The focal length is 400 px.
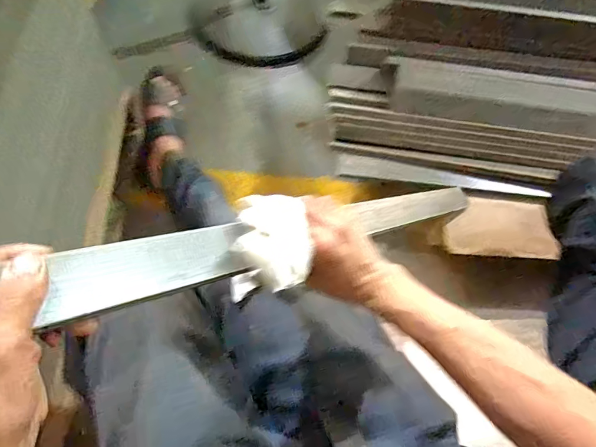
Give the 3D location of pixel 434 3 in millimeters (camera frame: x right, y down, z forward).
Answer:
(273, -439, 809)

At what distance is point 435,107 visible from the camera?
0.86 m

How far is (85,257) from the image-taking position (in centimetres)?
27.3

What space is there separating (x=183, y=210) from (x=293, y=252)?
0.43 meters

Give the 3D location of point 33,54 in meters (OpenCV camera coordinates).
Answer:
(-0.394, -0.251, 0.596)

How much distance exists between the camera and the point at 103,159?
0.74m

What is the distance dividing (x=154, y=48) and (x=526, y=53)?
84.7 cm

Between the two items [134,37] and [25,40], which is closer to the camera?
[25,40]

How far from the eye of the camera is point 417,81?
834 mm

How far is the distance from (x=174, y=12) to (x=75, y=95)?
54.2 centimetres

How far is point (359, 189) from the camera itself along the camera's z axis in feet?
2.92

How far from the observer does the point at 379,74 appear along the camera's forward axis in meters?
0.84

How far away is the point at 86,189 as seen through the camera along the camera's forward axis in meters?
0.69

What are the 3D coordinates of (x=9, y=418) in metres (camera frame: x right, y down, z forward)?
(-0.150, 0.101, 0.207)

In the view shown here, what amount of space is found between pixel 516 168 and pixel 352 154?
32.1cm

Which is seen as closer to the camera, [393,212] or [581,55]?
[393,212]

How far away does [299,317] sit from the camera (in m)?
0.49

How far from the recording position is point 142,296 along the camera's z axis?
302mm

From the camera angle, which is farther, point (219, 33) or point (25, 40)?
point (219, 33)

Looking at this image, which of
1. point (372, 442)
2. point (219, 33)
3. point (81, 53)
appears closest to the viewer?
point (372, 442)

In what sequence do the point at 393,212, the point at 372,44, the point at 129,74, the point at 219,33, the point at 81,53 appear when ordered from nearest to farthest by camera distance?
the point at 393,212 → the point at 81,53 → the point at 372,44 → the point at 129,74 → the point at 219,33

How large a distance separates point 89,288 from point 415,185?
70.2 centimetres

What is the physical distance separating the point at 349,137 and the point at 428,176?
18.0 cm
